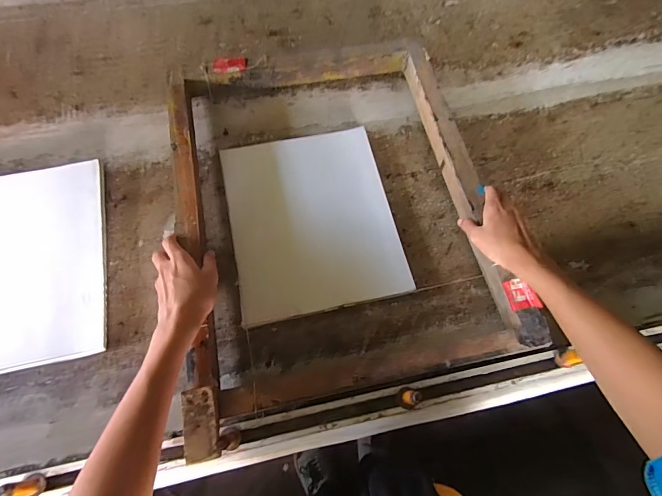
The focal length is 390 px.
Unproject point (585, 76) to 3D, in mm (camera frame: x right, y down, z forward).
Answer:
(445, -299, 688)

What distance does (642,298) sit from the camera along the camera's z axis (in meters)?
0.52

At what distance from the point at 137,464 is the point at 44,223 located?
0.35 meters

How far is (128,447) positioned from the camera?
32.7cm

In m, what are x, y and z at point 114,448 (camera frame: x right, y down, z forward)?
(-0.178, 0.165, 0.324)

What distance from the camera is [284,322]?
492 mm

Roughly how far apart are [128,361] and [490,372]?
0.42m

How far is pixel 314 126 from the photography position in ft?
2.05

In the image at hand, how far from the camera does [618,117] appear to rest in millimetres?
646

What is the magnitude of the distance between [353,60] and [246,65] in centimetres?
16.7

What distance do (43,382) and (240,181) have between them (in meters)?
0.34

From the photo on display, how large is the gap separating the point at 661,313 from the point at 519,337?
225 millimetres

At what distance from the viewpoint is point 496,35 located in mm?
712

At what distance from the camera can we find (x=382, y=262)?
51.8 centimetres

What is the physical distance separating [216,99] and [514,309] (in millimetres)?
537

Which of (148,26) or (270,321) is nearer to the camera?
(270,321)

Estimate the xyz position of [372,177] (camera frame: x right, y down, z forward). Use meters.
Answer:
(0.060, -0.101, 0.564)

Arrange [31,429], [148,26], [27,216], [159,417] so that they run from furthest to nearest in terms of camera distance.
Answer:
[148,26] > [27,216] > [31,429] > [159,417]

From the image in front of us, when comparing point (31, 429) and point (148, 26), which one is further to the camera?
point (148, 26)

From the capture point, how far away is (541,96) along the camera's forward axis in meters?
0.66

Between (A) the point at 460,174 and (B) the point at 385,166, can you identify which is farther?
(B) the point at 385,166

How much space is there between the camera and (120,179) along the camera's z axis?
567mm

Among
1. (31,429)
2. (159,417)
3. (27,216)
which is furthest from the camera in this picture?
(27,216)
